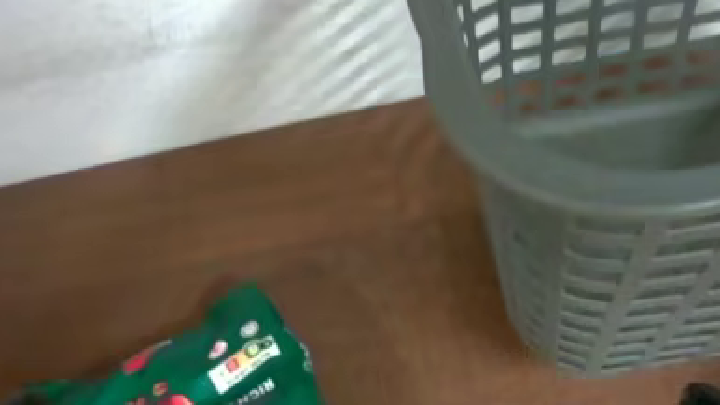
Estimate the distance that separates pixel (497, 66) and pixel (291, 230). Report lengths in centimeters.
22.7 centimeters.
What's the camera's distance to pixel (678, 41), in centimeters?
46.4 centimeters.
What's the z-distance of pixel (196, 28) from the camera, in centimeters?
53.6 centimeters.
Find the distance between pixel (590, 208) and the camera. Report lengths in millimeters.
180 millimeters.
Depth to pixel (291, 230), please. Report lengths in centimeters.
54.8 centimeters.
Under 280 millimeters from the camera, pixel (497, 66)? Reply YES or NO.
NO.
